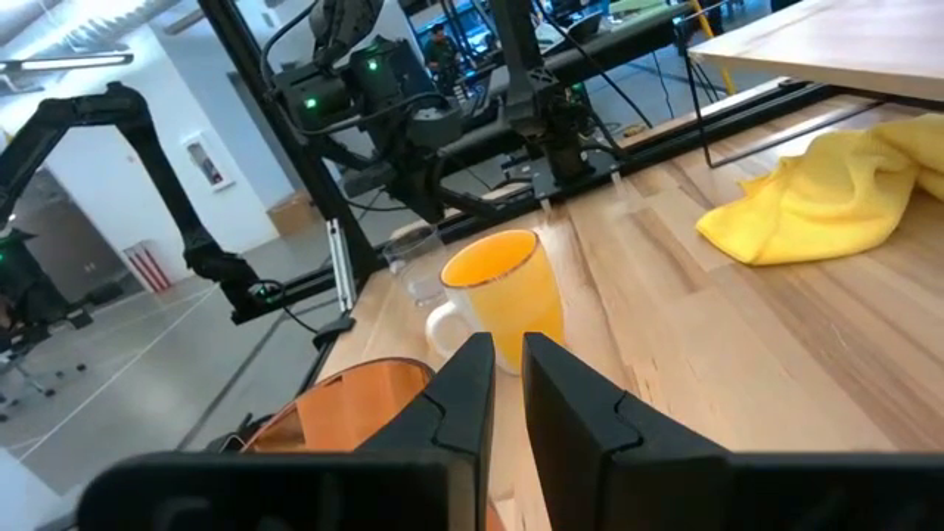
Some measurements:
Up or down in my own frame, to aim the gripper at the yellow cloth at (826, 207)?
down
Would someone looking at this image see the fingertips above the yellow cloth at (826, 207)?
no
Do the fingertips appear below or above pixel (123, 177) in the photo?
below
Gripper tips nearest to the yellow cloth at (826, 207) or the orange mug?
orange mug
